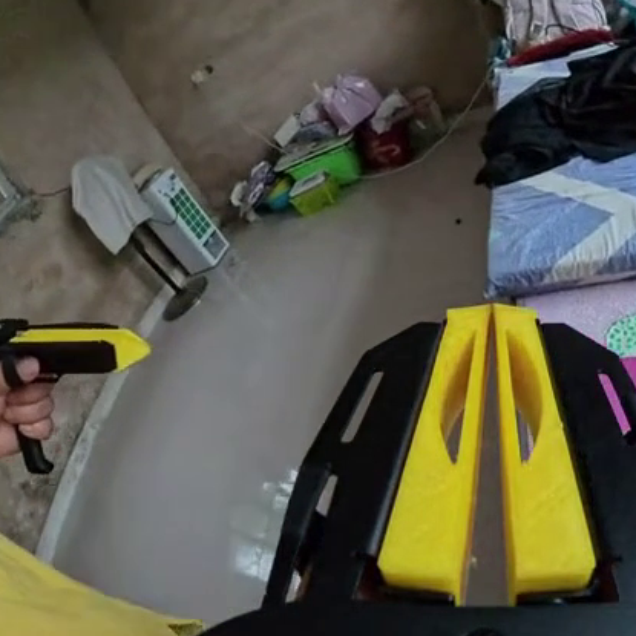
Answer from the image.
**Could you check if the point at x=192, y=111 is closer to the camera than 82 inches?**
No

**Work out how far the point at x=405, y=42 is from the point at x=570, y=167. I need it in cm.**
Approximately 240.9 centimeters

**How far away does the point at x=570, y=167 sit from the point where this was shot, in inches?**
Approximately 26.6 inches

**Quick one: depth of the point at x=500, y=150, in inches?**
Approximately 32.0 inches

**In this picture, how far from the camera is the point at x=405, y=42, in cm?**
Approximately 252.1 centimeters

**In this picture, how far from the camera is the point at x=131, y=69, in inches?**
Approximately 125.9 inches

